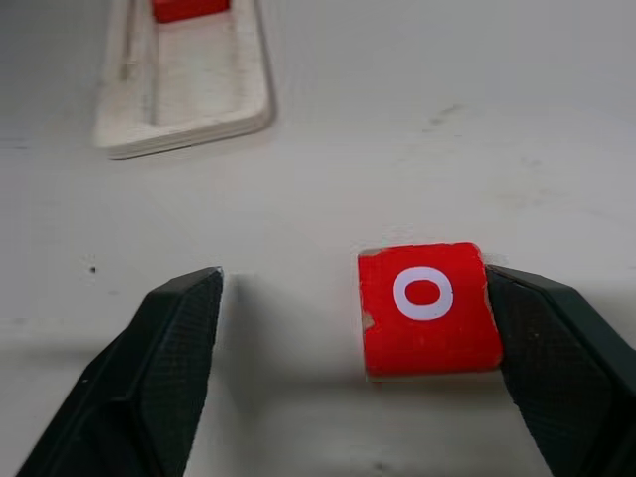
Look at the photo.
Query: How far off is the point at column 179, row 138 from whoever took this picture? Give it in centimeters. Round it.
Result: 13 centimeters.
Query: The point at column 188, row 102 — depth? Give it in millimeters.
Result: 138 millimeters.
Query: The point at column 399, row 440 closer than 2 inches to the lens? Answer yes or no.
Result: No.
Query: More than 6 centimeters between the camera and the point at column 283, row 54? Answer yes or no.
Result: Yes.
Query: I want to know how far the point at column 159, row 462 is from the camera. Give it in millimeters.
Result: 64 millimeters.
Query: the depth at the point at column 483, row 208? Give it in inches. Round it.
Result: 5 inches.
